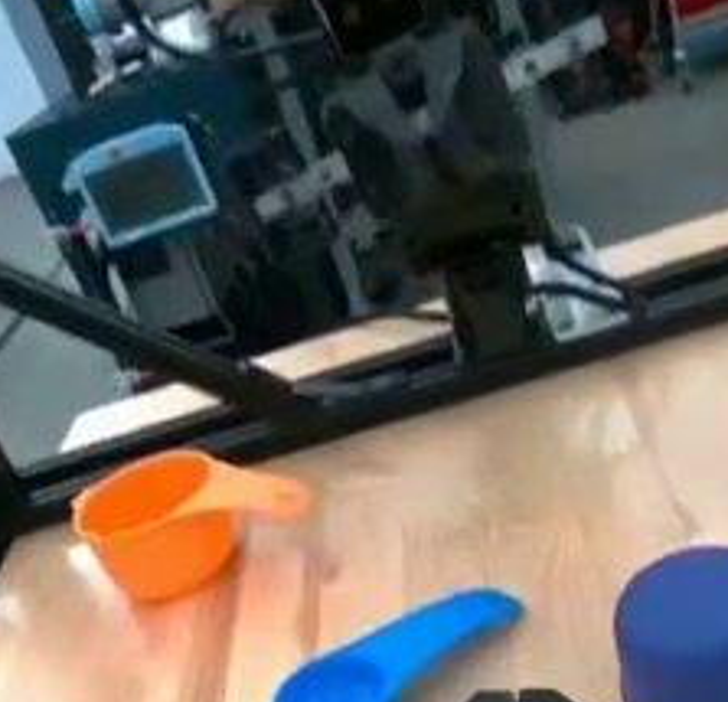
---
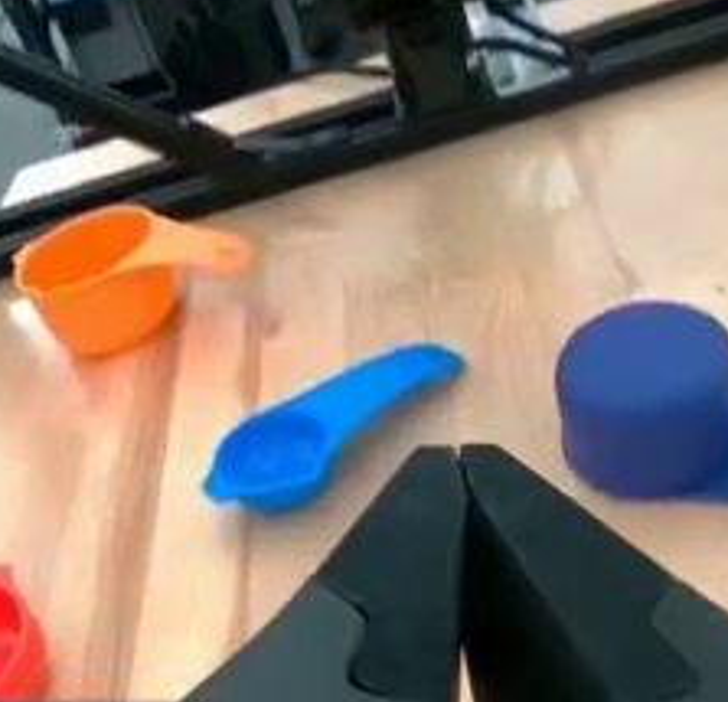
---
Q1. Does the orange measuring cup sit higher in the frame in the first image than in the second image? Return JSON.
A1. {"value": "no"}

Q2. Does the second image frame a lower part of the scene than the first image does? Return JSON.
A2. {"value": "yes"}

